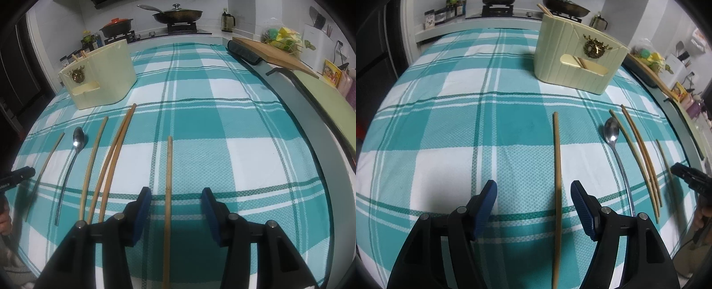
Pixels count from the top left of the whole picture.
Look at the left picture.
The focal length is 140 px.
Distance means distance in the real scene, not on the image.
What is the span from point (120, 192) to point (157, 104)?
0.547 feet

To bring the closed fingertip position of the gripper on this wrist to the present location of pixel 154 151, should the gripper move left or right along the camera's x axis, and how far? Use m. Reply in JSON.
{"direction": "left", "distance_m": 0.029}

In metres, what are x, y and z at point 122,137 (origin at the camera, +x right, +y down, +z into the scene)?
(-0.082, -0.025, 0.198)

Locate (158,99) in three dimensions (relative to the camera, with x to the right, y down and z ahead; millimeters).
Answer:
(-34, -103, 246)

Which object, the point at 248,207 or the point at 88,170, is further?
the point at 88,170

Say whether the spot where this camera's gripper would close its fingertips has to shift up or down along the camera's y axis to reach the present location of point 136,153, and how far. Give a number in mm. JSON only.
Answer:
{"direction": "up", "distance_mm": 37}

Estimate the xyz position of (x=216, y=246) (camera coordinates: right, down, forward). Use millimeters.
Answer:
(40, 91, 107)

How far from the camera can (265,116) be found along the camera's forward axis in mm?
194

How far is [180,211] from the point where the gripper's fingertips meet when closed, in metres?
0.02

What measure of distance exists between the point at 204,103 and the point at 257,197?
0.17 meters

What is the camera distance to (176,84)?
271 millimetres

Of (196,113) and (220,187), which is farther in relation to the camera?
(196,113)

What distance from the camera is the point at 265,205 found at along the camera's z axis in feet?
0.40

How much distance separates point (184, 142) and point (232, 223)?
0.422 feet

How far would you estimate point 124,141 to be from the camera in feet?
0.65

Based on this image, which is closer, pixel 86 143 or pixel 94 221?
pixel 94 221

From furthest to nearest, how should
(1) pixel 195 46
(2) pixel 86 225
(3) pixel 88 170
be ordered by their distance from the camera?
1. (1) pixel 195 46
2. (3) pixel 88 170
3. (2) pixel 86 225

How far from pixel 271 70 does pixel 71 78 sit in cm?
43.1

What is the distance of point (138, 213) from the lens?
81mm

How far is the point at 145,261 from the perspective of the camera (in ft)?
0.34

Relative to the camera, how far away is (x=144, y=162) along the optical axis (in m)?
0.17

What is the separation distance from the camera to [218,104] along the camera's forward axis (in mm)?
220

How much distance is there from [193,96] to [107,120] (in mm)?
170

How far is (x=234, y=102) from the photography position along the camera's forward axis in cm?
22.1

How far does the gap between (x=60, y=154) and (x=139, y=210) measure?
0.24 meters

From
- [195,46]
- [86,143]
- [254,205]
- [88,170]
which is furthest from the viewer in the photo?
[195,46]

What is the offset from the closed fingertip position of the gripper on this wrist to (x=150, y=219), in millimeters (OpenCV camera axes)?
(-28, 32, 2)
